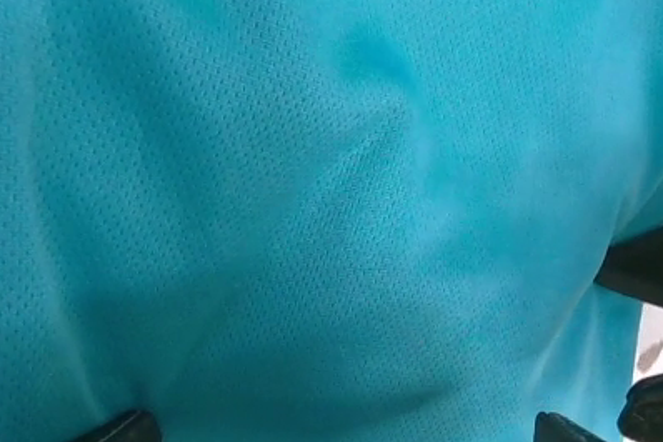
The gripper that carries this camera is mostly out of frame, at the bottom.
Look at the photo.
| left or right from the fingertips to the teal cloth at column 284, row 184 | left |
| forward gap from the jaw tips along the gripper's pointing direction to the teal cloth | 3.2 cm |
